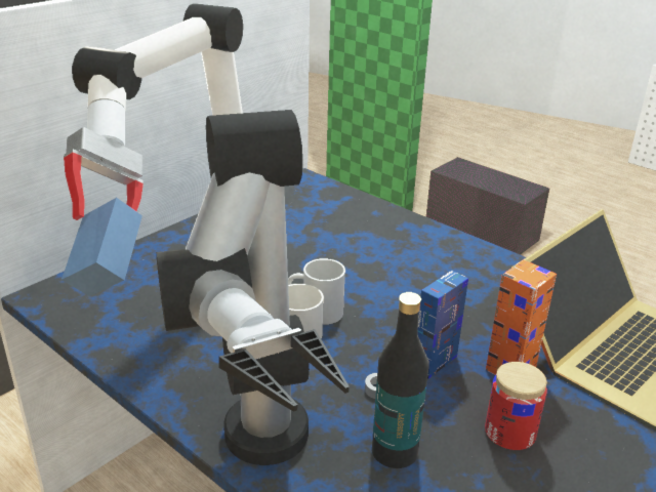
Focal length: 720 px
Operator: How far does the mug located at (326, 287) lie from the point of view of this shot? A rough figure will do.
Robot: In camera coordinates, the mug located at (326, 287) has a depth of 1.4 meters.
Operator: Which is farther from the spot the photo was taken from, the bottle located at (401, 391) or the box located at (520, 316)?
Robot: Measured from the camera, the farther of the bottle located at (401, 391) and the box located at (520, 316) is the box.
Operator: Depth of the surface at (522, 441) from the viewer? A rough figure will do.
Robot: The surface at (522, 441) sits 1.2 meters from the camera.
Operator: How far is the surface at (640, 404) from me, looking through this camera? A rough figure will do.
Robot: The camera's distance to the surface at (640, 404) comes out to 1.3 meters.
Operator: What distance separates the surface at (321, 320) from the camera? A rough figure will do.
Robot: The picture puts the surface at (321, 320) at a depth of 1.4 meters.
Operator: Which is farther away in this picture, the surface at (364, 343) or the surface at (301, 208)?
Robot: Between the surface at (364, 343) and the surface at (301, 208), the object deeper in the scene is the surface at (301, 208).
